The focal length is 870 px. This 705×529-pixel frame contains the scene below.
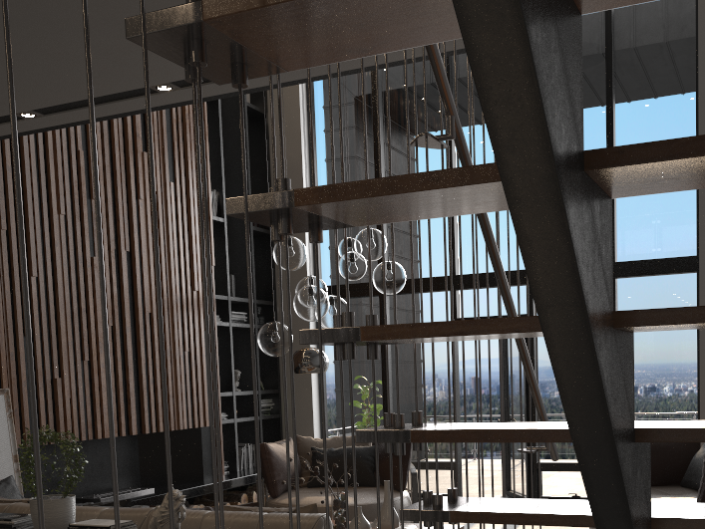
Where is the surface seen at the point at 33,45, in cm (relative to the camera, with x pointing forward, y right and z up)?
(335, -111, 74)

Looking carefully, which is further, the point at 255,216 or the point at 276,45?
the point at 255,216

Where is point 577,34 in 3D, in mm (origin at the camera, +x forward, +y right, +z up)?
(1323, 322, 321)

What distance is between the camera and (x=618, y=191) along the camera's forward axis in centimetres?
149

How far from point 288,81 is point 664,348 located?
6195 millimetres

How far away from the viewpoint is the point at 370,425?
10.0 meters

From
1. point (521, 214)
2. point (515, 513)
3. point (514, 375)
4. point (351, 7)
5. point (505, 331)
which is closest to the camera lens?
point (521, 214)

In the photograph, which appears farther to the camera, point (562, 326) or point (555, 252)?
point (562, 326)

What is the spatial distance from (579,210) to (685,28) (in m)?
8.53

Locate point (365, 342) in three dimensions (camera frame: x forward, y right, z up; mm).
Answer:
(1782, 26, -157)

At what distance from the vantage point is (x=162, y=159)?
28.1ft

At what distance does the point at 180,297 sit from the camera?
28.1ft

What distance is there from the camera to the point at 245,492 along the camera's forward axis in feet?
29.5

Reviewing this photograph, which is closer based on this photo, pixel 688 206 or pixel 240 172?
pixel 688 206

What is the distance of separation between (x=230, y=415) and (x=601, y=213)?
832cm

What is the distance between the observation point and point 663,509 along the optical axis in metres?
1.99

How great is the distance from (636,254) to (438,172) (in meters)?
7.99

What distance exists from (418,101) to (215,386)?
9.08 meters

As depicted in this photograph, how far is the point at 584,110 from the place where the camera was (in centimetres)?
934

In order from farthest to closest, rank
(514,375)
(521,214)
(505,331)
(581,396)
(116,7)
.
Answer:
(514,375) > (116,7) > (505,331) > (581,396) > (521,214)

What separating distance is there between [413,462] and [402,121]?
3817mm

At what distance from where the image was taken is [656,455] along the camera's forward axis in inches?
286

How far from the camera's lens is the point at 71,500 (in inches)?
167
